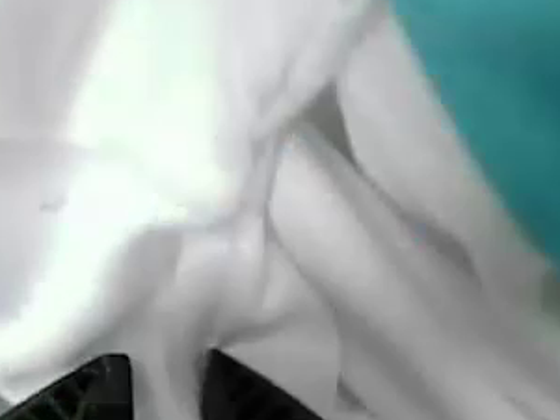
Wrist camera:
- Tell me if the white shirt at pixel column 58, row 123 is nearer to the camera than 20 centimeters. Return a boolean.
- True
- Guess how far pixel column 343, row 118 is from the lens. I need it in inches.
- 4.7 inches
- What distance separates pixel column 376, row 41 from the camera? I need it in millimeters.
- 117 millimeters
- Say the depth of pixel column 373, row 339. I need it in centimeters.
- 12.8 centimeters
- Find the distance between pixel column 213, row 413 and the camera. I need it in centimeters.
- 11.5 centimeters
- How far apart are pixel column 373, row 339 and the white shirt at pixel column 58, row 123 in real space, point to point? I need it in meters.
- 0.056 meters
